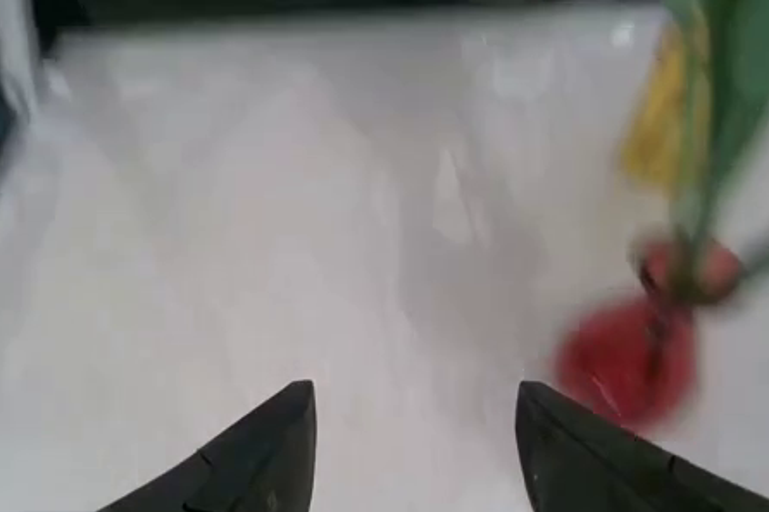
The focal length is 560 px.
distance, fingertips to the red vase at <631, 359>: 19 centimeters
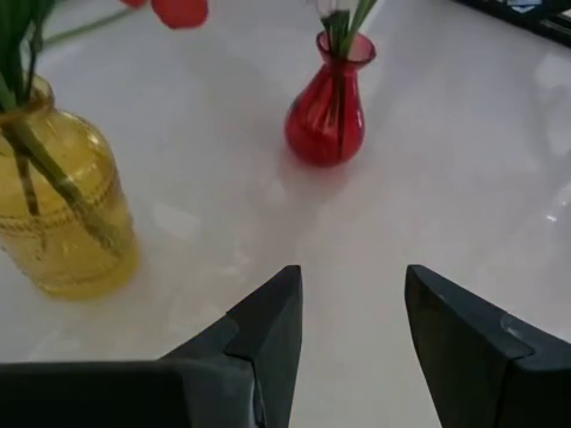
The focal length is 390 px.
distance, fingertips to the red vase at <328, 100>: 22 centimeters
